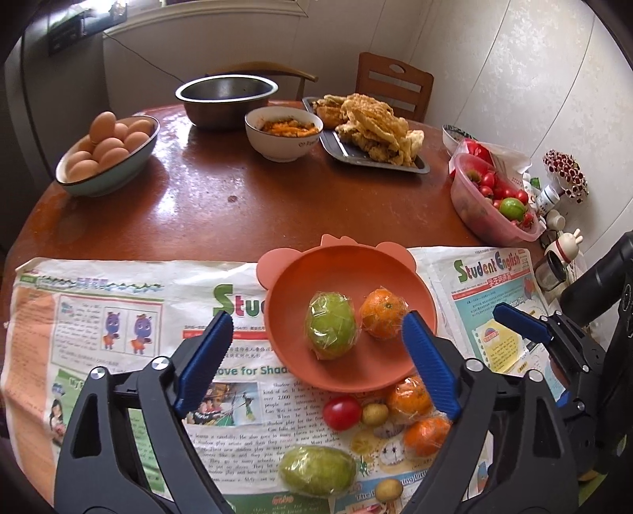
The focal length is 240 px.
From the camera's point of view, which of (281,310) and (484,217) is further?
(484,217)

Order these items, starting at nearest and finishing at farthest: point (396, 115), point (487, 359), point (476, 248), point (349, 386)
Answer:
point (349, 386), point (487, 359), point (476, 248), point (396, 115)

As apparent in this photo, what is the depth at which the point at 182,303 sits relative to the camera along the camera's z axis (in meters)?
0.185

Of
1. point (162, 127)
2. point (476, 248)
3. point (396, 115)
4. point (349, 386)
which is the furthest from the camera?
point (396, 115)

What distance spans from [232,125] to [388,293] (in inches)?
13.67

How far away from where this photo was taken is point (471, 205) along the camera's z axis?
0.314 meters

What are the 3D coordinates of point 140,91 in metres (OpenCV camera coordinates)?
(-0.761, -0.702, 0.672)

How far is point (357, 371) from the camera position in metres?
0.182

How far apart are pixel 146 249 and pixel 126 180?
0.129m

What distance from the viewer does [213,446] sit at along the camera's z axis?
125 mm

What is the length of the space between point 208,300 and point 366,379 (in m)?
0.147

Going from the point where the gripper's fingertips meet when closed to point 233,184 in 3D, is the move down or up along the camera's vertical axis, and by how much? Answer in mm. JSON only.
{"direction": "up", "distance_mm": 122}

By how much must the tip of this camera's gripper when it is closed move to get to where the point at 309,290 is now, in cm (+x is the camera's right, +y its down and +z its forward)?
(-0.6, -0.2, 8.3)

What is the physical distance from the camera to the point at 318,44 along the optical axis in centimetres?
80.6

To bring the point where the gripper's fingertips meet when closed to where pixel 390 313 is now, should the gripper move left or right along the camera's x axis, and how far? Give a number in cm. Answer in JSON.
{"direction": "right", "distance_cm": 5.9}

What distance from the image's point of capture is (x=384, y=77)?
87.5 cm

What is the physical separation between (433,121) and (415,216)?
38.41 inches

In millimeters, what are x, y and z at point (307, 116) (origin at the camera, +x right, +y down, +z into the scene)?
(-13, -211, 338)

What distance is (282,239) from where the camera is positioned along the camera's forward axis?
0.834 ft

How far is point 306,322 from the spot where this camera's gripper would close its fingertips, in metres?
0.052

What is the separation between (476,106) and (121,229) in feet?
3.866

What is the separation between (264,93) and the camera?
1.242 ft

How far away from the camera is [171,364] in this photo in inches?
2.64

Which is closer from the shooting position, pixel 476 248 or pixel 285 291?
pixel 285 291

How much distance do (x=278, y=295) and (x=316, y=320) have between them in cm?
4.0

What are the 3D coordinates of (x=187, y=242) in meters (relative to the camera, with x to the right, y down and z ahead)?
(-0.132, -0.011, 0.226)

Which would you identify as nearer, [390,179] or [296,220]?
[296,220]
